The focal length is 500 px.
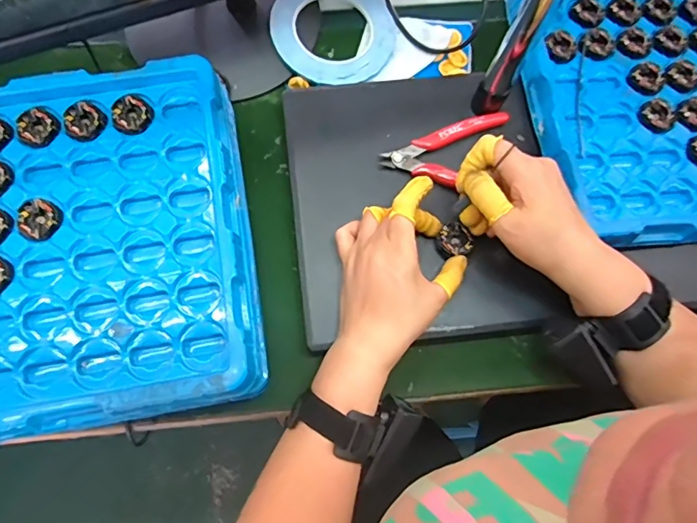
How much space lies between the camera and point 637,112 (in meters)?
0.470

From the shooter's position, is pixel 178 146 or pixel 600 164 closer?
pixel 178 146

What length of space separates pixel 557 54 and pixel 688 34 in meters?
0.148

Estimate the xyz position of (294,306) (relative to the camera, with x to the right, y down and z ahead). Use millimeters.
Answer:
(-48, 40, 443)

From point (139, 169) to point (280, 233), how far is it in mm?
131

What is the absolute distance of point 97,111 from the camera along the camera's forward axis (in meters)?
0.405

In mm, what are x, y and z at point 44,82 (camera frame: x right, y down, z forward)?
(-248, -145, 404)

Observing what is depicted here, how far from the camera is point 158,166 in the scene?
1.311 feet

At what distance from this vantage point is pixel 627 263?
386 millimetres

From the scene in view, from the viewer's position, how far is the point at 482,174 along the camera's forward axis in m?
0.385

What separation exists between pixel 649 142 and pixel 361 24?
11.80 inches

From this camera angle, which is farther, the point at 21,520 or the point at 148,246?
the point at 21,520

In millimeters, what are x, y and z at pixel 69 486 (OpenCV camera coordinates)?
(-578, 464, 1010)

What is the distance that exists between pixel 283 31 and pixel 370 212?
0.217 m

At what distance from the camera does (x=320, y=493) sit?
33.9 centimetres

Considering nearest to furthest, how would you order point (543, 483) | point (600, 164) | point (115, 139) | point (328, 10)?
point (543, 483) → point (115, 139) → point (600, 164) → point (328, 10)

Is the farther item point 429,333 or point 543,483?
point 429,333

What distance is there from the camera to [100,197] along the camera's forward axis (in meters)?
0.391

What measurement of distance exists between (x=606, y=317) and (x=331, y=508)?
249 millimetres

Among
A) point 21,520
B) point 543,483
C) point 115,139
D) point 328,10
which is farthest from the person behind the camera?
point 21,520

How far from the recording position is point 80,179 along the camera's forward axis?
1.291 feet

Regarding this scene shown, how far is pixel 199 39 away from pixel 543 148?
0.344 meters

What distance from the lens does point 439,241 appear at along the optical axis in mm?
431
